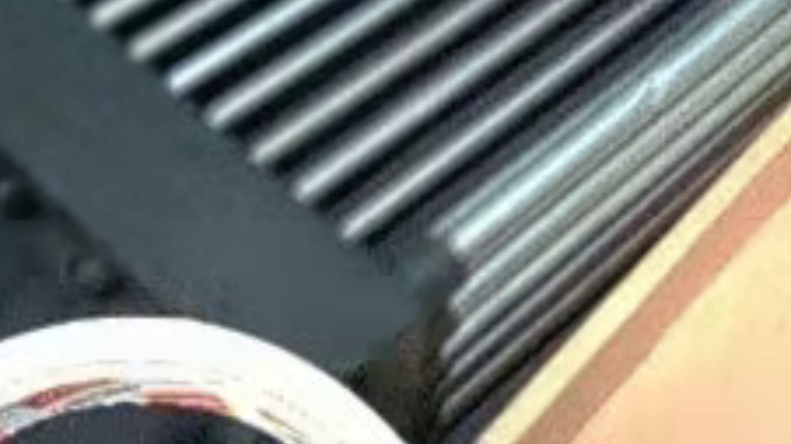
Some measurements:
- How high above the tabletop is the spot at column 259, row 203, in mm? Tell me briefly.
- It's 87 mm up.
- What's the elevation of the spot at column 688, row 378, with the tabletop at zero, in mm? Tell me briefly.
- It's 0 mm up.
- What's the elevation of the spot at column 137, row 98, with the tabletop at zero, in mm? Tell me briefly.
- It's 86 mm up.
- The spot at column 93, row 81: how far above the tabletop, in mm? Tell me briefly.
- Its height is 86 mm.
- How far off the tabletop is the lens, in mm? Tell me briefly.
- It's 271 mm up.
